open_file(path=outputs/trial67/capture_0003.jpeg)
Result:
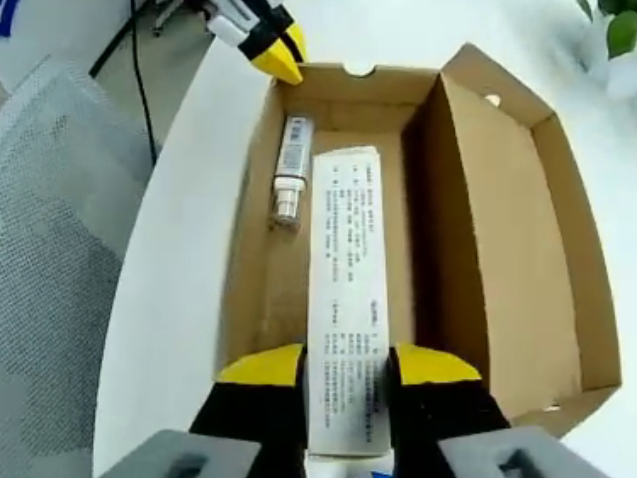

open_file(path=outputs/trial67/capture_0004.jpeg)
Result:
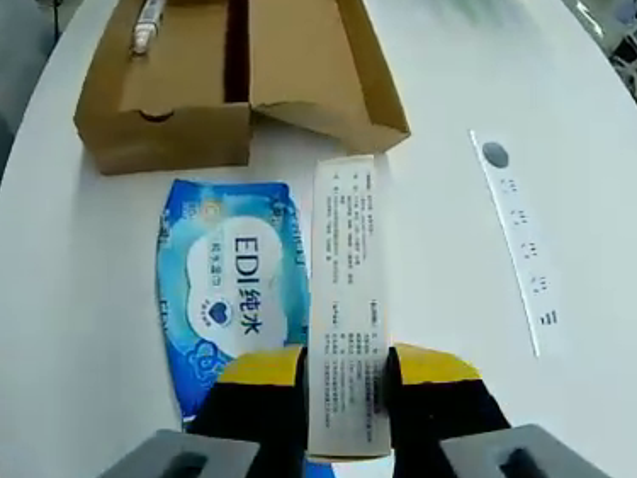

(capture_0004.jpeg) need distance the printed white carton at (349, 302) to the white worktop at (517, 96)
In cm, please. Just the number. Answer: 50.4
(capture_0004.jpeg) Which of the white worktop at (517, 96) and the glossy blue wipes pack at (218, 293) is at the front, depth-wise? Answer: glossy blue wipes pack
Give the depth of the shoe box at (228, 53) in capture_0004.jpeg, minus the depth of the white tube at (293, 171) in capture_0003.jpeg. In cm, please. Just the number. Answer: 8.5
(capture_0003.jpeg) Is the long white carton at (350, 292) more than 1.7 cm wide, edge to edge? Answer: Yes.
